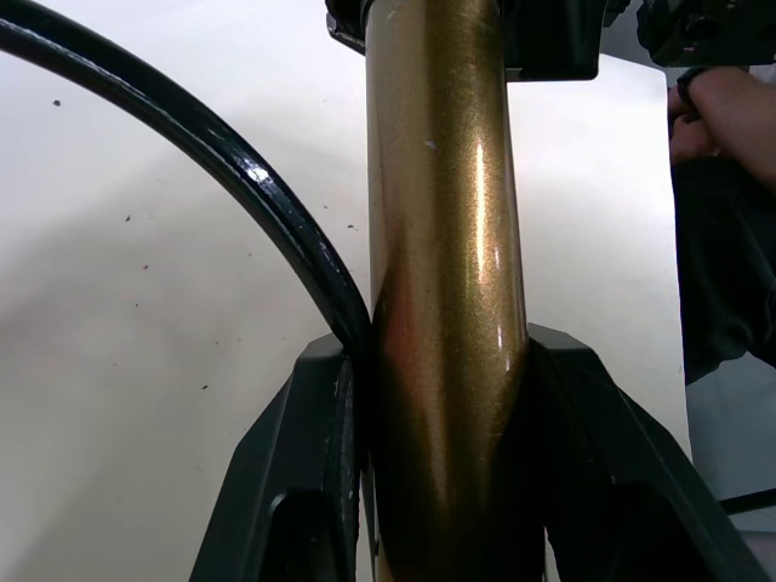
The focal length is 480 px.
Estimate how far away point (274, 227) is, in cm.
7.8
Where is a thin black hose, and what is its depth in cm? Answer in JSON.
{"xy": [39, 35], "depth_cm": 6.8}
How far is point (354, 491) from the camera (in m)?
0.070
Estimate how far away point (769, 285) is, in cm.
48.8
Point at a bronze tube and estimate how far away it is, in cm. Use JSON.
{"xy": [449, 302], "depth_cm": 7.5}
